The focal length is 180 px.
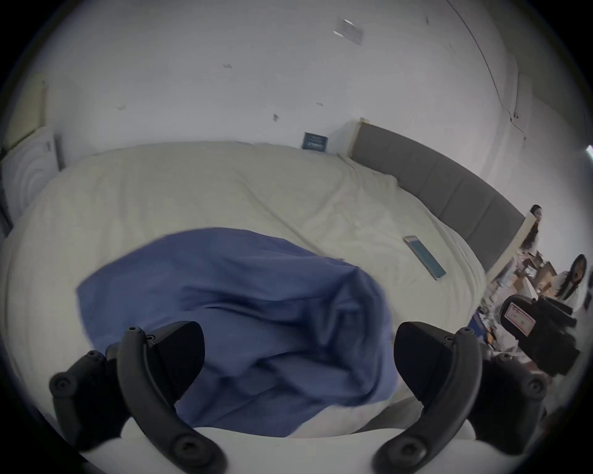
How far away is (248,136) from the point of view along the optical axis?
3.075 ft

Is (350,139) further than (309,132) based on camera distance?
Yes

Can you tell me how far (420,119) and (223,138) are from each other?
5.683ft

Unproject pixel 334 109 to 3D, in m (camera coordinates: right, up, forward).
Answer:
(0.261, 0.880, 0.985)

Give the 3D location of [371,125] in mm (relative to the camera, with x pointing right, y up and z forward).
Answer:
(493, 747, 947)

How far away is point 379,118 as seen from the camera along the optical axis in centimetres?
110.1

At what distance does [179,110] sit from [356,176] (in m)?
1.038

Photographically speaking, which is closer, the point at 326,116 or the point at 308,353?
the point at 308,353

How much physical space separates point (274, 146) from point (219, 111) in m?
0.395

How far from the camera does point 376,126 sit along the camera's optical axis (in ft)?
2.999

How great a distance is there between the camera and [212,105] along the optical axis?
731mm

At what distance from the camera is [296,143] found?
107.8cm

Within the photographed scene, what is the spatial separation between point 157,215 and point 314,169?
0.613 metres

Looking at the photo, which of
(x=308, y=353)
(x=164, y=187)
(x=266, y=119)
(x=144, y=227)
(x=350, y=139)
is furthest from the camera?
(x=350, y=139)

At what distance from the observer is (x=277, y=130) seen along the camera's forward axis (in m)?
0.976

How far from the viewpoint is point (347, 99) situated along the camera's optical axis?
0.949 metres

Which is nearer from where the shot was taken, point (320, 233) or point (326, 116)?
point (320, 233)

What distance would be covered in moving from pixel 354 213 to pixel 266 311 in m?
0.398

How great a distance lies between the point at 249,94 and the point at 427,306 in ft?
4.002

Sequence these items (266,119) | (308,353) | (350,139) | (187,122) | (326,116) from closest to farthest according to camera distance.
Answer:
1. (308,353)
2. (187,122)
3. (266,119)
4. (326,116)
5. (350,139)

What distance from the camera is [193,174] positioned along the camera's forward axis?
463mm

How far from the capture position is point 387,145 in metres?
0.853

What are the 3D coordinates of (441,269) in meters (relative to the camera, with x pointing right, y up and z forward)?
(0.435, -0.097, 0.410)
